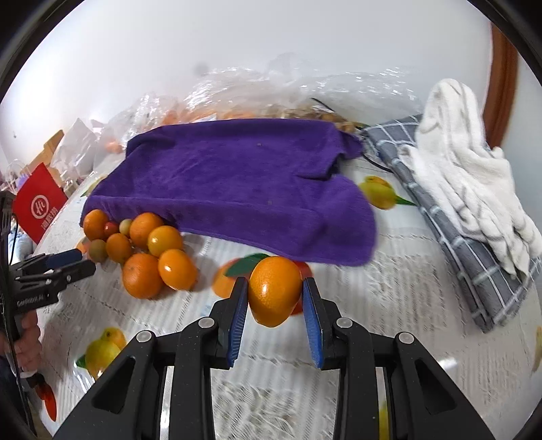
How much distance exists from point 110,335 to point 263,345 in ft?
0.47

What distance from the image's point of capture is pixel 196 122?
34.2 centimetres

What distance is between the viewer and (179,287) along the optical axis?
0.15 metres

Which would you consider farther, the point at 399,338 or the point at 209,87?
the point at 209,87

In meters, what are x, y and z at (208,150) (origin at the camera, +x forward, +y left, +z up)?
(0.308, 0.108, 0.129)

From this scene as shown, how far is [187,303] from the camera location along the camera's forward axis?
15.5 centimetres

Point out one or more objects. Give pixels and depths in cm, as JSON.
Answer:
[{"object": "orange", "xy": [274, 291], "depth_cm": 10.2}]

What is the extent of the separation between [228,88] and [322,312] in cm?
40.5

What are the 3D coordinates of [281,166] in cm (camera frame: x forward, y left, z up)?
(26.0, -0.8, 8.2)

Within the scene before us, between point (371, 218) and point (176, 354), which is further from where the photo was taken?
point (371, 218)

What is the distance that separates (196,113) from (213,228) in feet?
0.95

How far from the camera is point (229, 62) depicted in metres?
0.33

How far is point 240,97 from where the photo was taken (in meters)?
0.33

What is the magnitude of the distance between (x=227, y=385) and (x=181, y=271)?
9.3cm

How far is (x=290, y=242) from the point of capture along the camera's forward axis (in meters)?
0.17

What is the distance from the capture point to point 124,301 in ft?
0.51

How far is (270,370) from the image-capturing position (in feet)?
0.39

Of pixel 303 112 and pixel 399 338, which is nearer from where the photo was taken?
pixel 399 338
